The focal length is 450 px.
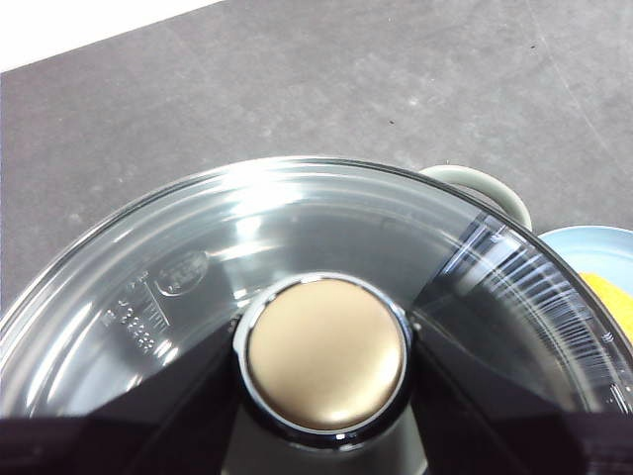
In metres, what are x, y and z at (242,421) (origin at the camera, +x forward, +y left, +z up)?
(0.109, 0.020, -0.044)

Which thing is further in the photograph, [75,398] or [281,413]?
[75,398]

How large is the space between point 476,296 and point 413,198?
0.146ft

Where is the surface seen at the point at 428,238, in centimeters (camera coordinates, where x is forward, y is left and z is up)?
(17.6, -4.1, 0.0)

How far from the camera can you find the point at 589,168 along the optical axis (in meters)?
0.416

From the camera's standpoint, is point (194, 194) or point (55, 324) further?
point (194, 194)

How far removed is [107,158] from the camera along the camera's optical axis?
0.407m

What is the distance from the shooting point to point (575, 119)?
453 millimetres

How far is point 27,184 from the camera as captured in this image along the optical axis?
392mm

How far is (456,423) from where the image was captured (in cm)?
9.5

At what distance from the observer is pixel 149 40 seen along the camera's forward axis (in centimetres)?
51.3

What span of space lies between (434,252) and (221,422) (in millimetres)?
102

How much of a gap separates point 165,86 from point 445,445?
0.459 meters

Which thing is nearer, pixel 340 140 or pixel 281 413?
pixel 281 413

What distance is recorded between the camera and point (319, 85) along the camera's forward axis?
18.66 inches

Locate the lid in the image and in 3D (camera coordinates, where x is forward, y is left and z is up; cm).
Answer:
(199,248), at (17.7, 4.9, -0.4)

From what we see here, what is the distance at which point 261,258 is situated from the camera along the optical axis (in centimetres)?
18.3

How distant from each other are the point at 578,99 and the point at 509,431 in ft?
1.613
